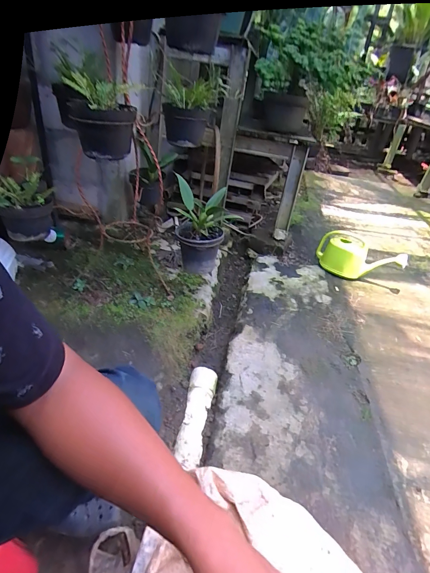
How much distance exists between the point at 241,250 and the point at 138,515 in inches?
61.93

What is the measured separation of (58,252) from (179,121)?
761mm

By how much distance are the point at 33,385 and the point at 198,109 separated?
1.070 meters

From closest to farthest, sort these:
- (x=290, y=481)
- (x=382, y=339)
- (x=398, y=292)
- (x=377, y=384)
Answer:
(x=290, y=481) < (x=377, y=384) < (x=382, y=339) < (x=398, y=292)

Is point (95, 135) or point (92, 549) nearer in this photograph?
point (92, 549)

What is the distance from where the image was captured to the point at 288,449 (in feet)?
2.676

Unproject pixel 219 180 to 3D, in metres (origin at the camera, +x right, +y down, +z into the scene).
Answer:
(0.023, -0.565, 1.734)

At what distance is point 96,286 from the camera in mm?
1302

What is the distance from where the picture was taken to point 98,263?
57.21 inches

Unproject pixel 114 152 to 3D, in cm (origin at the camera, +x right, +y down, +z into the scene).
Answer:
(-25.9, -34.5, 83.8)

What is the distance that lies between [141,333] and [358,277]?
1.058 m

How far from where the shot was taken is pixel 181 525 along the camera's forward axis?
0.914 feet

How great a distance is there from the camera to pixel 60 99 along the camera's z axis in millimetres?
1079

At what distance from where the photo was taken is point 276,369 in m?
1.037

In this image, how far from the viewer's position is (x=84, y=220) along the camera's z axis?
1.534 meters

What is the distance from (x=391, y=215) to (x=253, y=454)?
7.140 ft

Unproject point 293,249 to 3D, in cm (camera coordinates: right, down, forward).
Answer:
(42.0, -19.6, 174.0)

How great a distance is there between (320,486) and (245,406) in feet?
0.849

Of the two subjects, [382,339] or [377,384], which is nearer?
[377,384]

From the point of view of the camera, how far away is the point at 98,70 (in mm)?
984

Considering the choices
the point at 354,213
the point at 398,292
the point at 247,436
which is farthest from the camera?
the point at 354,213

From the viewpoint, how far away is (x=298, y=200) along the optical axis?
2452 millimetres

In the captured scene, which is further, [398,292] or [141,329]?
[398,292]
